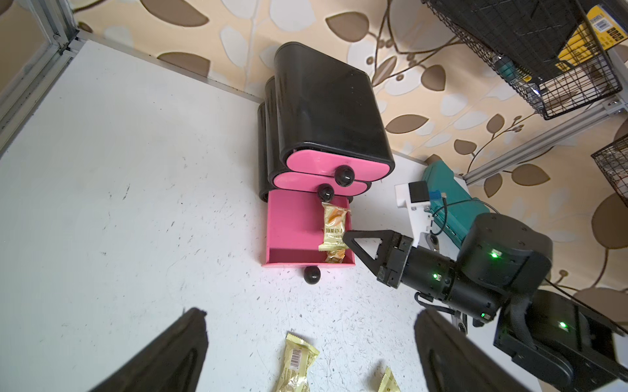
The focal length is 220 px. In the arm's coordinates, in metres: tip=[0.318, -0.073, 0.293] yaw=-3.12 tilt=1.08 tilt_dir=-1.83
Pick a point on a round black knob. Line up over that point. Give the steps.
Round black knob: pixel (345, 176)
Spot straight below the gripper: (222, 330)
Offset right in the image ~ 0.116 m
Offset up in the image ~ 0.186 m
Image right, in the arm's axes = (cos(yaw), sin(yaw)) = (cos(-3.12), sin(-3.12)) = (-1.000, -0.022)
Image up, in the arm's axes = (-sin(yaw), cos(yaw)) = (0.022, -1.000)
Move = offset right * image right + offset up * image up = 0.116 * (-1.000, -0.022) + 0.186 * (0.022, -1.000) = (-0.112, -0.189) m
New position = tip + move = (0.318, -0.073) + (-0.112, -0.189) = (0.206, -0.262) m
Length of the move = sqrt((-0.112)**2 + (-0.189)**2) = 0.220 m
Lined up before moving (within 0.02 m)? 0.220 >= 0.02, so no
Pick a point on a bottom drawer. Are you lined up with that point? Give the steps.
Bottom drawer: pixel (295, 208)
Spot straight below the gripper: (222, 330)
Offset right in the image ~ 0.096 m
Offset up in the image ~ 0.196 m
Image right, in the arm's axes = (cos(yaw), sin(yaw)) = (cos(-3.12), sin(-3.12)) = (-1.000, -0.022)
Image up, in the arm's axes = (-sin(yaw), cos(yaw)) = (0.022, -1.000)
Move = offset right * image right + offset up * image up = 0.096 * (-1.000, -0.022) + 0.196 * (0.022, -1.000) = (-0.092, -0.198) m
New position = tip + move = (0.318, -0.073) + (-0.092, -0.198) = (0.226, -0.271) m
Length of the move = sqrt((-0.092)**2 + (-0.198)**2) = 0.218 m
Lined up (within 0.02 m)? 0.218 >= 0.02, so no
